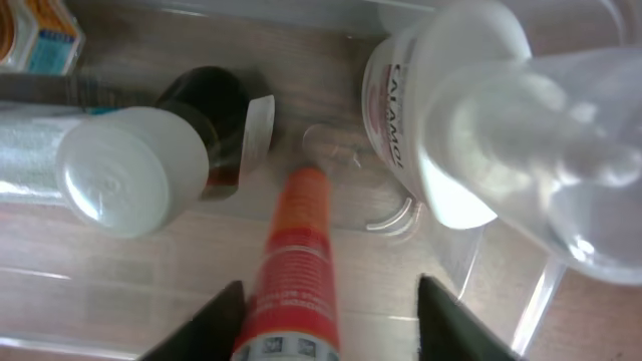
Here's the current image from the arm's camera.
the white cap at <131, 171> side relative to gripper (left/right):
left
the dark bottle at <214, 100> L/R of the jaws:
left
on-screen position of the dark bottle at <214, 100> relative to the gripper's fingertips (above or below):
above
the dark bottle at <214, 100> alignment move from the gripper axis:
left 35 mm, then up 50 mm
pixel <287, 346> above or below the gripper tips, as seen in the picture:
below
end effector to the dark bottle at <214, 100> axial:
38 mm
